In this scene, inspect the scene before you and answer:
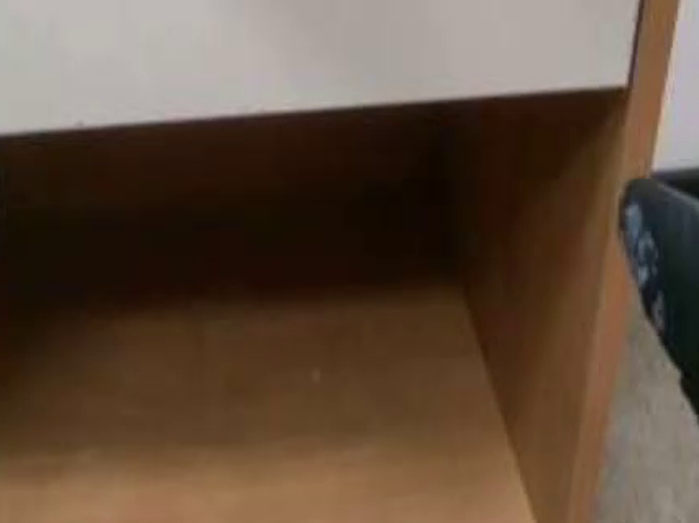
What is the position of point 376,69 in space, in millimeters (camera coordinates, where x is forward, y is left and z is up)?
(282, -9, 51)

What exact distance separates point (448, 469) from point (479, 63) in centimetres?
22.6

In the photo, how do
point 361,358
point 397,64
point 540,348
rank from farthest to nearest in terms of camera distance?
point 361,358 > point 540,348 > point 397,64

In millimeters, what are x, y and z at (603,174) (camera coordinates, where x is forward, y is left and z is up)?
(333, -99, 27)

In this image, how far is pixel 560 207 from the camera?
1.252ft

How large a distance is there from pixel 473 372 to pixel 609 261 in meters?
0.183

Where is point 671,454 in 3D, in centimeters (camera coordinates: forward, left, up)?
(56.5, -20.9, -9.3)

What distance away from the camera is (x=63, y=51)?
0.871 ft

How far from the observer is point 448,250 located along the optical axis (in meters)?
0.589

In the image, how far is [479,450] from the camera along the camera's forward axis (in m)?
0.474

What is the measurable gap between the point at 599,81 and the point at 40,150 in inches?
17.27

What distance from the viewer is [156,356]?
51.9cm

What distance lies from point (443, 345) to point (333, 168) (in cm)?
15.0

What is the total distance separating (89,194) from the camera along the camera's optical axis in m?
0.609

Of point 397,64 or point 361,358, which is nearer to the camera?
point 397,64

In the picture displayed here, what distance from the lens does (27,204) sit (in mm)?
604

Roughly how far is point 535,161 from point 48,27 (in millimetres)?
246

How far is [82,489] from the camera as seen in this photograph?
0.449 m

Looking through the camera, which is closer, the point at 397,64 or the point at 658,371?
the point at 397,64

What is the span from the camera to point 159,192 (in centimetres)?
61.8

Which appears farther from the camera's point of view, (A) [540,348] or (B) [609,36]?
(A) [540,348]

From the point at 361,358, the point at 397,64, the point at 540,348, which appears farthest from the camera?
the point at 361,358

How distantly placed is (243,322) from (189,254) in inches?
2.98
